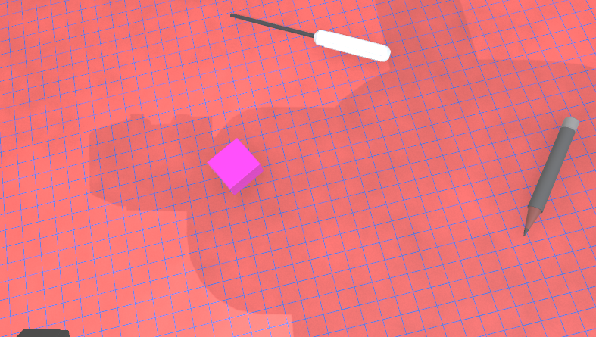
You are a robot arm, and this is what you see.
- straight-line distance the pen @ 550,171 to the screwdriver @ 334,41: 18.3 centimetres
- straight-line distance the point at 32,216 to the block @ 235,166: 15.9 centimetres
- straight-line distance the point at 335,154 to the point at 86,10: 24.6 centimetres
